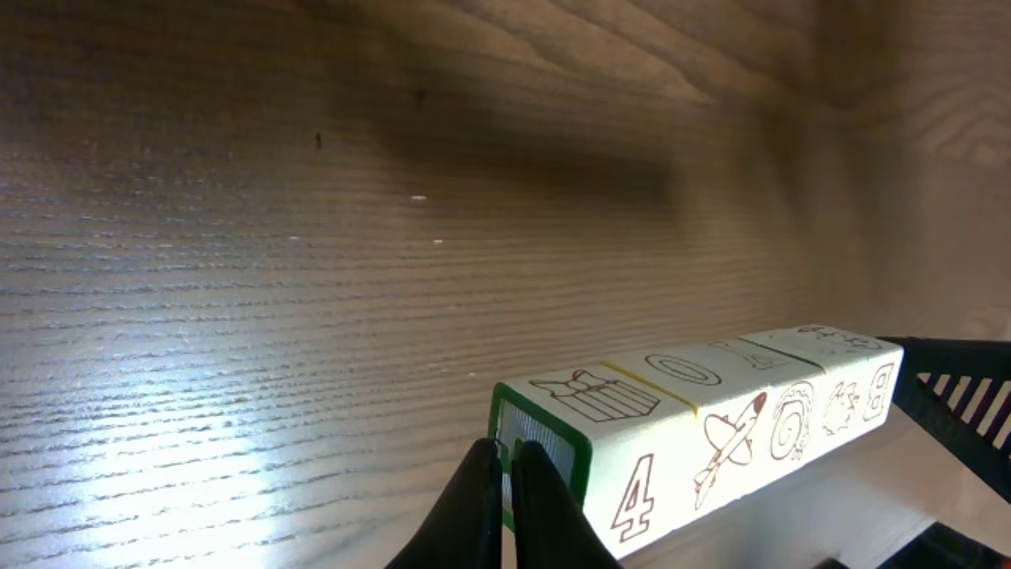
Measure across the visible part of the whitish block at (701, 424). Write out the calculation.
Real size ≈ 4.3 cm
Opposite edges: (688, 347), (715, 508)
Apparent size = √((715 - 688)² + (508 - 347)²) = 163 px
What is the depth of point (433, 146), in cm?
18.1
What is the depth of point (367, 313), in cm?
18.1
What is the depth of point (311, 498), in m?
0.185
